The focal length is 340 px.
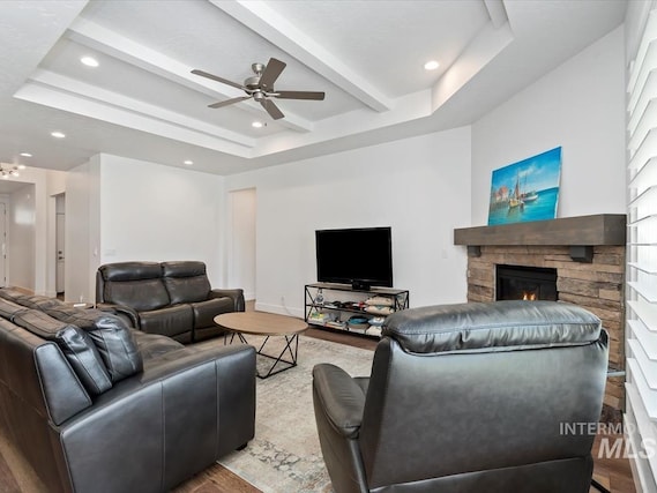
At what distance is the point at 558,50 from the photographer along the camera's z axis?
8.00 ft

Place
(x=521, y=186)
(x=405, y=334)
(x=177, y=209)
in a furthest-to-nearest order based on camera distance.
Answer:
1. (x=177, y=209)
2. (x=521, y=186)
3. (x=405, y=334)

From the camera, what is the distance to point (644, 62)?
1.43 meters

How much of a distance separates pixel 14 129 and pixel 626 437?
6448 millimetres

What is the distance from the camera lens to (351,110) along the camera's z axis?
4254 mm

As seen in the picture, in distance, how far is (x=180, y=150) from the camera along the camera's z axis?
512cm

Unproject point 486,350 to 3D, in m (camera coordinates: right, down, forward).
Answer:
(0.47, 0.31, 1.01)

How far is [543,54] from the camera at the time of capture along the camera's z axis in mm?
2504

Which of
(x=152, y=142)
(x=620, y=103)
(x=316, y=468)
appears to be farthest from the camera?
(x=152, y=142)

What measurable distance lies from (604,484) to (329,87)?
147 inches

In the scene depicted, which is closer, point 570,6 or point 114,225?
point 570,6

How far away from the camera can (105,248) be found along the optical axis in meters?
5.28

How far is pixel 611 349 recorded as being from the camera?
214 centimetres

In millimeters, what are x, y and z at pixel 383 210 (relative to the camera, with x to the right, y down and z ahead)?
(763, -493, 4690)

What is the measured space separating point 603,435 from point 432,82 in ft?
10.7

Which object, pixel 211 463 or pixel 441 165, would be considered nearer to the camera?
pixel 211 463

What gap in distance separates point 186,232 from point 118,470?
17.7 ft

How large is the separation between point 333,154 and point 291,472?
4.29 metres

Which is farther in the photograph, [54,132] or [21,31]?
[54,132]

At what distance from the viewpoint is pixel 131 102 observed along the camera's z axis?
3963mm

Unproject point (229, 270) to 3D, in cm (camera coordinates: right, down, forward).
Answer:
(-204, 50, 704)

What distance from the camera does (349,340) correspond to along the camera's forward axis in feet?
14.1

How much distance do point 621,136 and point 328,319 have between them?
367 cm
